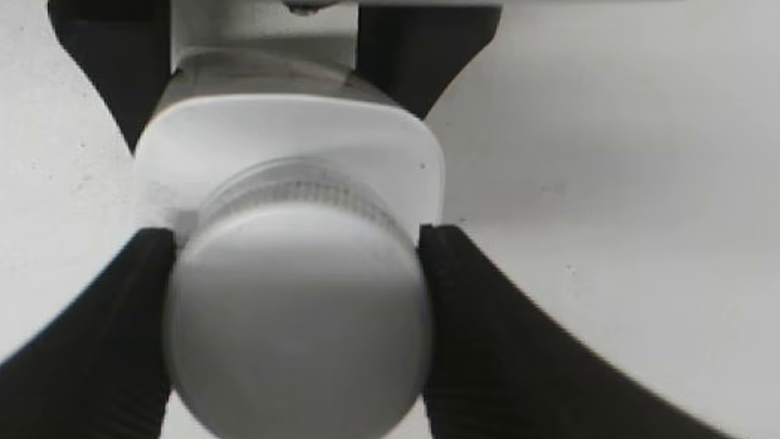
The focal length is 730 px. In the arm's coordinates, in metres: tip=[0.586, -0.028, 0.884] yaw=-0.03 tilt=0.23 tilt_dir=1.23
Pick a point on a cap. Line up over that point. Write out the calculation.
Cap: pixel (300, 350)
Going straight down, the gripper lands at: (299, 284)
Gap right in the picture ~ -0.002 m
Gap up in the picture ~ 0.002 m
Picture right, in the arm's axes = (cos(yaw), sin(yaw)) = (cos(-0.03), sin(-0.03)) = (1.000, -0.030)
Picture up, in the arm's axes = (-sin(yaw), cos(yaw)) = (0.030, 1.000)
Move = gap right * picture right + gap up * picture up = -0.002 * (1.000, -0.030) + 0.002 * (0.030, 1.000) = (-0.002, 0.002) m
New position = tip + move = (0.586, -0.028) + (-0.002, 0.002) = (0.584, -0.026) m
Distance to move = sqrt((-0.002)**2 + 0.002**2) = 0.003 m
Lined up already (within 0.02 m)? 0.003 < 0.02, so yes
